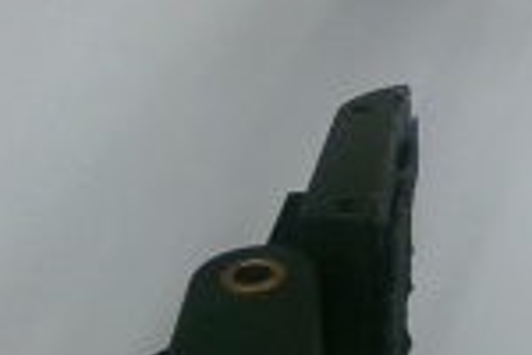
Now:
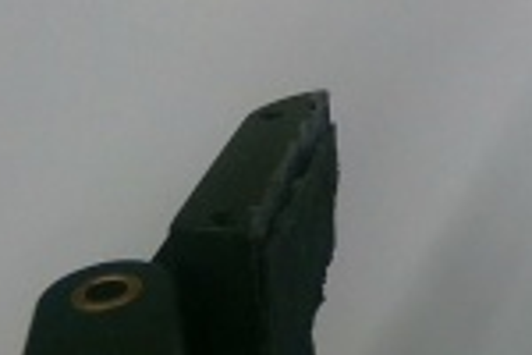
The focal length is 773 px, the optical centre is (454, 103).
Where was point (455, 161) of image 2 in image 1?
hidden
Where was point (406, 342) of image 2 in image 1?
out of view
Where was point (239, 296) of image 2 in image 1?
on the gripper
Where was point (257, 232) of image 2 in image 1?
on the gripper
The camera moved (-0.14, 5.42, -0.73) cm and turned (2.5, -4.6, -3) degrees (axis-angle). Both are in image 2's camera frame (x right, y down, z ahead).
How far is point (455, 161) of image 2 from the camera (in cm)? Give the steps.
In image 1: hidden, so can't triangulate
Depth ≈ 21.7 cm
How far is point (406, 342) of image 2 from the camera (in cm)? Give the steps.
In image 1: out of view, so can't triangulate
Depth ≈ 19.3 cm
